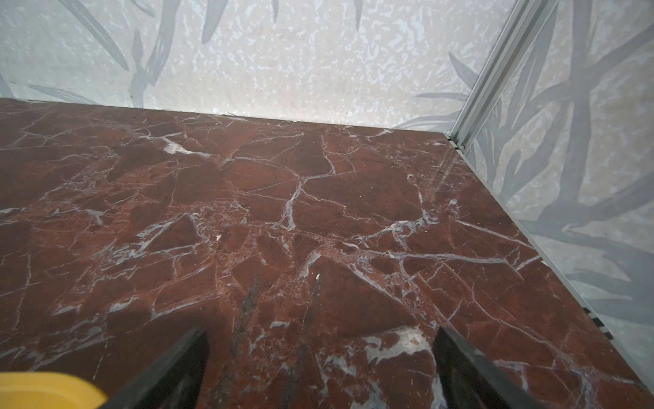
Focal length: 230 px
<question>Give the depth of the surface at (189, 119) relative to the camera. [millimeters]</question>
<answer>Looks like 367 mm.</answer>
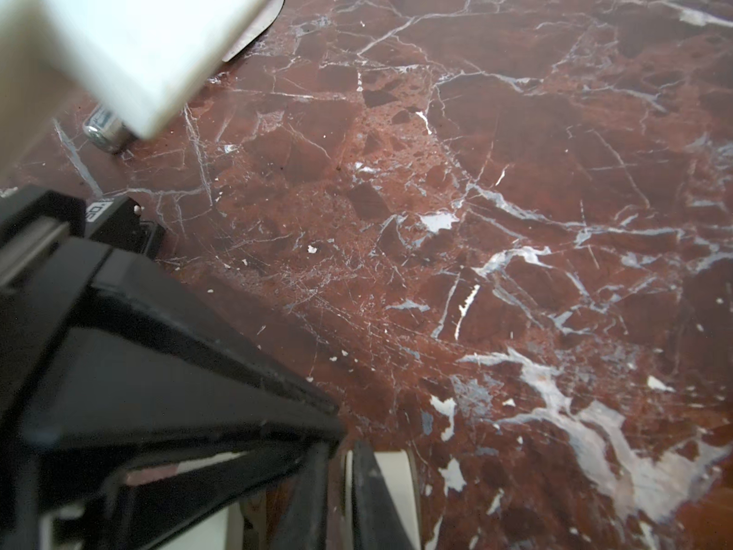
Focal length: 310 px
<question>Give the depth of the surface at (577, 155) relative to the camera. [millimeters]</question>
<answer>Looks like 215 mm.</answer>
